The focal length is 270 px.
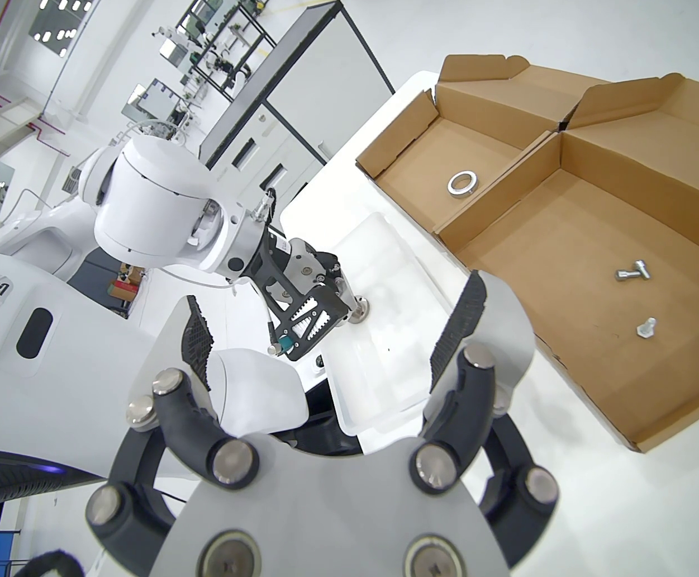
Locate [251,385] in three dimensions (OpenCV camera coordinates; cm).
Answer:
(-18.2, 17.5, 47.4)

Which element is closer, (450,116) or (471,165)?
(471,165)

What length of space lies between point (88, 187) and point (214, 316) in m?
2.955

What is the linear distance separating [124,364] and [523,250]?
23.24 inches

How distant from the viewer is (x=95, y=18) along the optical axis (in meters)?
3.713

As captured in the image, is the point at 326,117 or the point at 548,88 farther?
the point at 326,117

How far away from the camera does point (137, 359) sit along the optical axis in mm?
375

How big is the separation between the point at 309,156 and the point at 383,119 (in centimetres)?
42.0

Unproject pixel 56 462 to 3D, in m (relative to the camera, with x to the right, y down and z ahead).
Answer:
(-0.346, 0.207, 0.274)

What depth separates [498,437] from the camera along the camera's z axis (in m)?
0.075

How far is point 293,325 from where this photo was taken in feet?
0.743

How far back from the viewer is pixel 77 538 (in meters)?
2.255

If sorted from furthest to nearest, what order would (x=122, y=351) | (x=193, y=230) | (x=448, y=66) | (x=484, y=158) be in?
(x=448, y=66)
(x=484, y=158)
(x=122, y=351)
(x=193, y=230)

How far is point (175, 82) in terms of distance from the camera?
15.531 ft

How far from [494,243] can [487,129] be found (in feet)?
0.788

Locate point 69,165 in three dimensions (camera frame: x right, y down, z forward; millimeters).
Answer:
(-5687, -2476, 4718)

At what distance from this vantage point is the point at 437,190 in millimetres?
520

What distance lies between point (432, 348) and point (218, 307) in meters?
2.914

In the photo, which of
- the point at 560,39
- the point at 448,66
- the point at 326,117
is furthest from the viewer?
the point at 560,39

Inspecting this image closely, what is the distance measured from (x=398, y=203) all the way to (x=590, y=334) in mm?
363

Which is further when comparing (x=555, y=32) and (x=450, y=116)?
(x=555, y=32)

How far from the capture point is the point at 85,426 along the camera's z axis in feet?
0.969

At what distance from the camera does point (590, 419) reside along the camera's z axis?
11.02 inches
